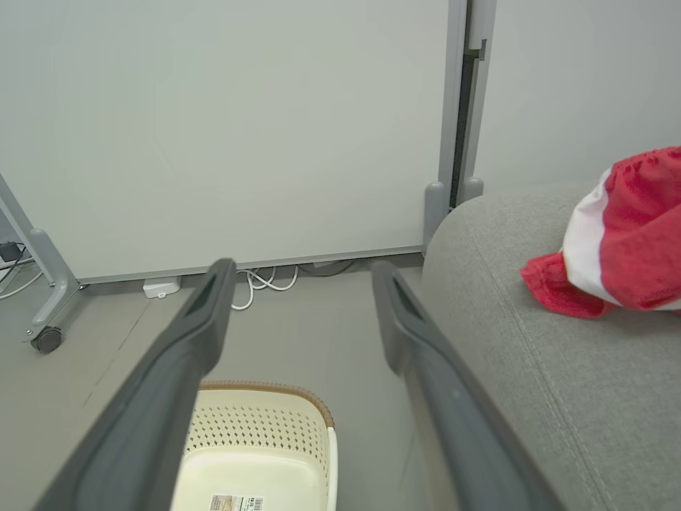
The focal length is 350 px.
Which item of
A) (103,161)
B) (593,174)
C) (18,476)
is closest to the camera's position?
(18,476)

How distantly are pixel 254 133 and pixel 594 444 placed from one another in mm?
668

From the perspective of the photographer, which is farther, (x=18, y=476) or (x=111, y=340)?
(x=111, y=340)

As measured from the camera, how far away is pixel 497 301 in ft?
1.110

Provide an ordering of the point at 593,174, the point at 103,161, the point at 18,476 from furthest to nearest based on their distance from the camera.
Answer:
1. the point at 593,174
2. the point at 103,161
3. the point at 18,476

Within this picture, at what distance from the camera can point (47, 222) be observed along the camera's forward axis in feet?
2.505

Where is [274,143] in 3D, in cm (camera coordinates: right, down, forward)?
(-13.4, -22.7, 69.1)

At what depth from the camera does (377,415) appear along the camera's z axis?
1.985 ft

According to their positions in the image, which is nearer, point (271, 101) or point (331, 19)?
point (331, 19)

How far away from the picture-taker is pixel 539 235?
378 millimetres

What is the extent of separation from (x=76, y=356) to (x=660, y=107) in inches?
52.55

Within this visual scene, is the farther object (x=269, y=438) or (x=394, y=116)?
(x=394, y=116)

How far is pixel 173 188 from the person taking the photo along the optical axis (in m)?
0.733

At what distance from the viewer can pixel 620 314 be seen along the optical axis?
0.905ft

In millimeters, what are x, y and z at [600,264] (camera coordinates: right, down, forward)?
(190, 6, 266)

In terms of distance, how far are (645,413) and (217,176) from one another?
72.8cm

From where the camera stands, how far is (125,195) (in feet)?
2.414

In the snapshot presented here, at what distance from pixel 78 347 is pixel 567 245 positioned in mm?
973

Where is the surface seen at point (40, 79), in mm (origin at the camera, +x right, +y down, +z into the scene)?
(-572, -337, 585)

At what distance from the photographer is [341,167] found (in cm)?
72.9

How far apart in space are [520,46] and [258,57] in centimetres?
45.8

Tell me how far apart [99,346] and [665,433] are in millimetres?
952

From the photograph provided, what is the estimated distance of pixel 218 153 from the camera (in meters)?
0.695
